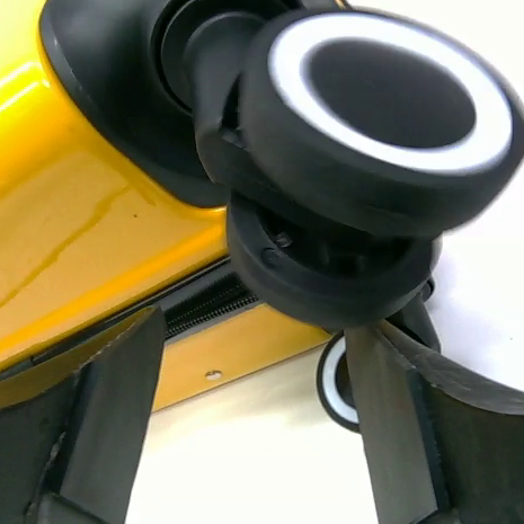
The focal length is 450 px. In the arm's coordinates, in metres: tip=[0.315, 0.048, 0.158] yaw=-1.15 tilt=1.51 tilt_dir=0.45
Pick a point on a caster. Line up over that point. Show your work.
Caster: pixel (332, 376)
Going straight down, the gripper lands at: (379, 416)
Offset right in the image ~ -0.010 m
Offset up in the image ~ 0.012 m
Image right, in the arm's axes = (cos(yaw), sin(yaw)) = (cos(-1.15), sin(-1.15)) = (0.408, -0.913)
Image up, in the arm's axes = (-sin(yaw), cos(yaw)) = (0.913, 0.408)
Move = offset right * image right + offset up * image up = -0.010 * (0.408, -0.913) + 0.012 * (0.913, 0.408) = (0.007, 0.014) m
Target = tip + move = (0.315, 0.048) + (0.007, 0.014) = (0.322, 0.062) m
Distance to move = sqrt(0.007**2 + 0.014**2) = 0.016 m
Lined up to begin with (within 0.02 m)? 0.016 < 0.02, so yes
